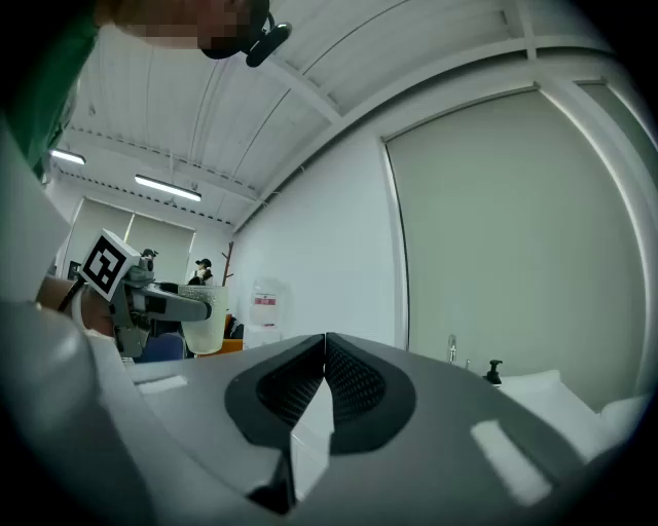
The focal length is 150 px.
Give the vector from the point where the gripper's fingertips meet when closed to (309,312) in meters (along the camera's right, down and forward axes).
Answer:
(-0.152, 0.448, 1.267)

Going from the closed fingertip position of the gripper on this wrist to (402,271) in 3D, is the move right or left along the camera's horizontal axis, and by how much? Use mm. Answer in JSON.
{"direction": "right", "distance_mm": 475}

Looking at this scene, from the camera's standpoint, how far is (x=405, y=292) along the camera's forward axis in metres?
0.891

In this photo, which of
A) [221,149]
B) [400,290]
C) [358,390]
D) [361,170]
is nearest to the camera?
[358,390]

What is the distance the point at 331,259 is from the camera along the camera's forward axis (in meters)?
1.327

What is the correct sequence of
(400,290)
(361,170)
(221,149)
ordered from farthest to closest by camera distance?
(221,149) > (361,170) > (400,290)

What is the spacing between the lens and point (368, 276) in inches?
41.23

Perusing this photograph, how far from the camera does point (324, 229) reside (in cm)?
147.4

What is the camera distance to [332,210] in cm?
145.4

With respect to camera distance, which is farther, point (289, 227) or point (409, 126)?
point (289, 227)

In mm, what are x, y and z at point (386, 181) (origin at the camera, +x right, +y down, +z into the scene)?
(457, -599, 1094)

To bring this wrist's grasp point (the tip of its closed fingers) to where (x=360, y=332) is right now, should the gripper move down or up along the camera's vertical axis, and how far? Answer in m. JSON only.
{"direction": "down", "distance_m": 0.454}

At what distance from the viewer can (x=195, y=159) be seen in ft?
6.485

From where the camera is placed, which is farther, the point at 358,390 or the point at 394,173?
the point at 394,173

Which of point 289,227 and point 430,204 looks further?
point 289,227

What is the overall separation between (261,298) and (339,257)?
3.281 feet

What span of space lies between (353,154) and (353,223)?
2.646 ft

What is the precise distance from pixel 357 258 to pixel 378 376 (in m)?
1.108

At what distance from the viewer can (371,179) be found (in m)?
1.198

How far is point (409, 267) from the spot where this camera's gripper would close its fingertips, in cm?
99.9

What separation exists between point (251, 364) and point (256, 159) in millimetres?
2842

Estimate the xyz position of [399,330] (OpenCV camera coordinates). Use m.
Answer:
(0.429, 0.429, 0.827)

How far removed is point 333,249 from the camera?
133.6 centimetres

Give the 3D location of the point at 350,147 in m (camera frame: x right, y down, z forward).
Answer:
(0.249, -1.214, 1.479)

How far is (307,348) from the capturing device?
0.275ft

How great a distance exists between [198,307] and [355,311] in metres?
1.018

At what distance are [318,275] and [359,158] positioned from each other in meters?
1.200
